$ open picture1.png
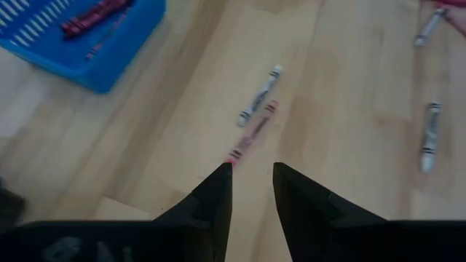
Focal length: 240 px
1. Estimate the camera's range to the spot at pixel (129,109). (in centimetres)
22.8
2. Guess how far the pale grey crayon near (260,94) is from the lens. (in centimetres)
24.8
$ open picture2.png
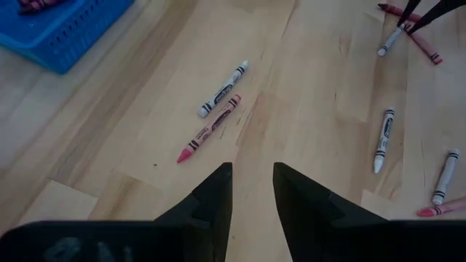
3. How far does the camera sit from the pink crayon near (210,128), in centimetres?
22.9
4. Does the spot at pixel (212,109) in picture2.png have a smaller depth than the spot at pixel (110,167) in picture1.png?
no
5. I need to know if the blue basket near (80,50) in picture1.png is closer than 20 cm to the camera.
no
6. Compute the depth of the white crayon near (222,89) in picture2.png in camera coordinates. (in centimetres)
24.3
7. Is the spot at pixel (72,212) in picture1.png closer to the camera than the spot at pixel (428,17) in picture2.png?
yes
